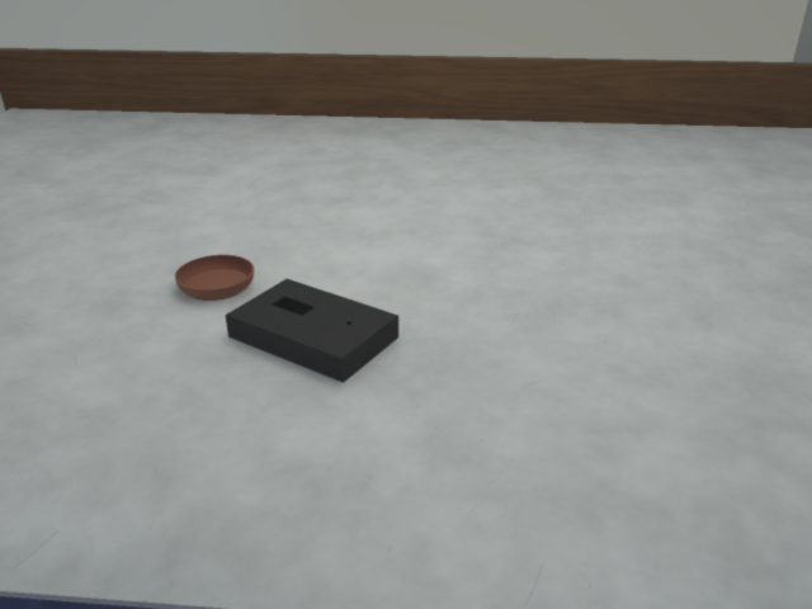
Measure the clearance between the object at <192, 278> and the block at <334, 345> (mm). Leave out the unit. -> 40
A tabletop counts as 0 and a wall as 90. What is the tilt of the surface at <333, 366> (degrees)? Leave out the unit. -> 90
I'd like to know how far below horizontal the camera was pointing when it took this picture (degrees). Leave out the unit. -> 30
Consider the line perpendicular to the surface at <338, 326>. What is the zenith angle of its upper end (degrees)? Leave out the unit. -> 0
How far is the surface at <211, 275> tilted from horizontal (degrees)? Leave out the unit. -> 2
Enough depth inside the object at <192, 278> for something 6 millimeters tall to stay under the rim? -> yes
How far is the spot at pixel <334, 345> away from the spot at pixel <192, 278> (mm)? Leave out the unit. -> 224
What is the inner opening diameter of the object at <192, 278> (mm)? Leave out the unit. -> 73
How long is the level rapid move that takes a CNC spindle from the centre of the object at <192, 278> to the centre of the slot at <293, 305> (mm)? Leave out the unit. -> 121
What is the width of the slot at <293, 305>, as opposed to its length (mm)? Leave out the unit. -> 18
